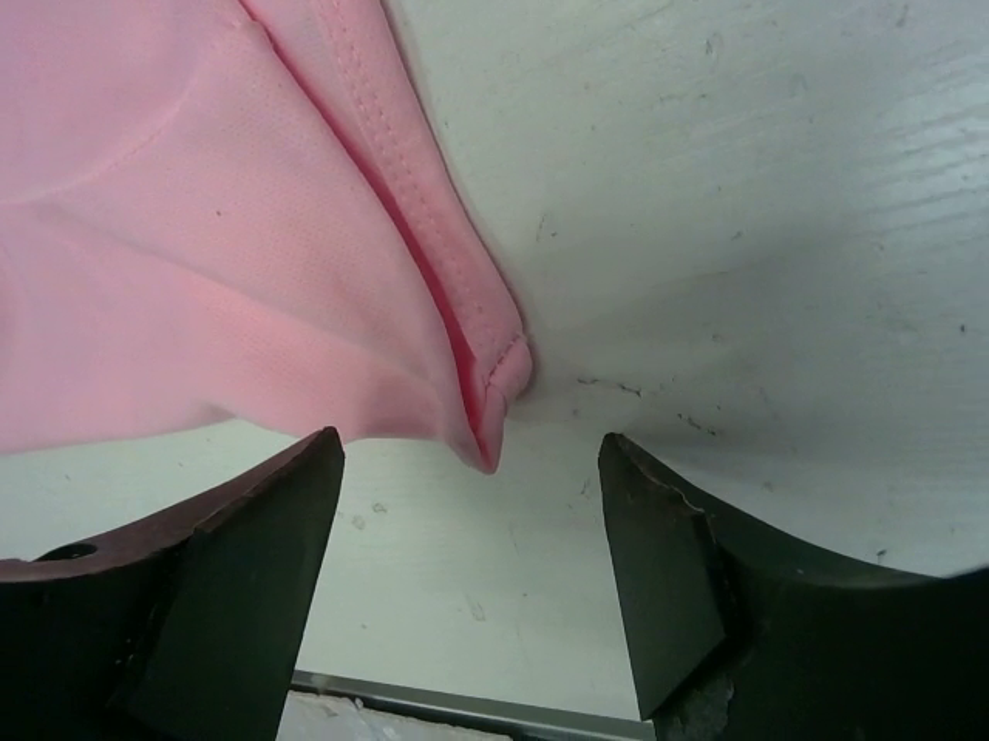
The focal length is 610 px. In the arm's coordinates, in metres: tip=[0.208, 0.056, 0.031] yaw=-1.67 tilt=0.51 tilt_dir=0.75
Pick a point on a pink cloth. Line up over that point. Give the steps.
Pink cloth: at (238, 238)
Going straight down, the gripper lands at: (470, 445)
Error right in the picture ≈ -0.069 m
Error up in the picture ≈ 0.041 m
Picture right, in the arm's axes = (cos(yaw), sin(yaw)) = (cos(-1.67), sin(-1.67)) = (-0.099, -0.995)
Picture up, in the arm's axes = (-sin(yaw), cos(yaw)) = (0.995, -0.099)
Move = error right · picture right + error up · picture up = -0.069 · (-0.099, -0.995) + 0.041 · (0.995, -0.099) = (0.048, 0.065) m
New position = tip + move = (0.208, 0.056) + (0.048, 0.065) = (0.256, 0.121) m
Distance to move = √(0.048² + 0.065²) = 0.081 m
Lined up to begin with (within 0.02 m)? 0.081 ≥ 0.02, so no
